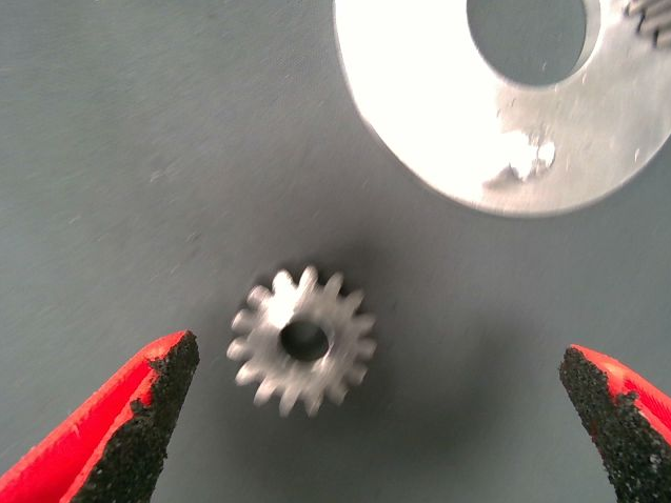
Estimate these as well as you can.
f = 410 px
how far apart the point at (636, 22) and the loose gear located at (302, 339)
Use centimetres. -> 16.5 cm
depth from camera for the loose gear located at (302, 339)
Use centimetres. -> 14.0 cm
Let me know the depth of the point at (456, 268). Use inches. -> 5.8 in
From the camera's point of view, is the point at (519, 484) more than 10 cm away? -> Yes
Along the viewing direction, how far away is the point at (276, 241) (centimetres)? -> 13.8 cm
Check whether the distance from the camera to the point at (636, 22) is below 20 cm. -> Yes
